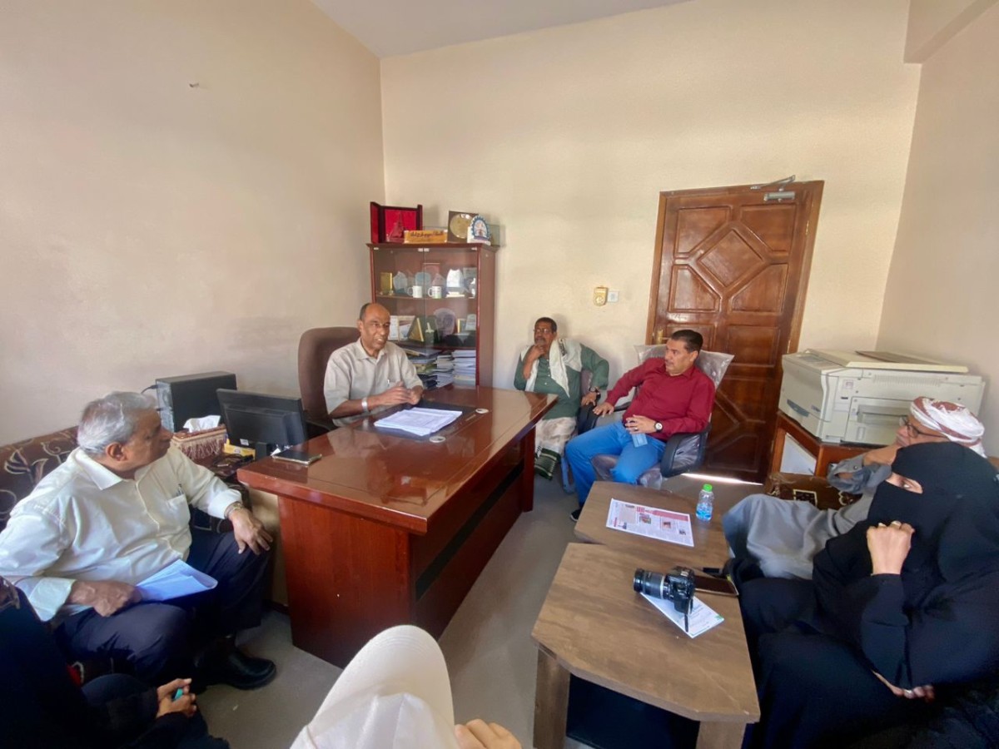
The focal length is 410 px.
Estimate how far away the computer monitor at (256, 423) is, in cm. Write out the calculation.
Endpoints: (223, 423), (306, 423)
Actual size: about 33.2 cm
Size in the image = 306 - 223 = 83 px
Distance = focal length * actual size / size in the image = 410 * 33.2 / 83 = 164.0 cm
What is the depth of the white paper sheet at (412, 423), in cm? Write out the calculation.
Endpoints: (374, 422), (454, 422)
Actual size: about 35.1 cm
Size in the image = 454 - 374 = 80 px
Distance = focal length * actual size / size in the image = 410 * 35.1 / 80 = 179.9 cm
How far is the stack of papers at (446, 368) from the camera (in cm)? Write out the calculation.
Endpoints: (443, 353), (444, 386)
Actual size: about 28.5 cm
Size in the image = sqrt((444 - 443)^2 + (386 - 353)^2) = 33 px
Distance = focal length * actual size / size in the image = 410 * 28.5 / 33 = 354.1 cm
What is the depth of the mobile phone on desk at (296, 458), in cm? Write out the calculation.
Endpoints: (274, 452), (317, 461)
Actual size: about 15.2 cm
Size in the image = sqrt((317 - 274)^2 + (461 - 452)^2) = 44 px
Distance = focal length * actual size / size in the image = 410 * 15.2 / 44 = 141.6 cm
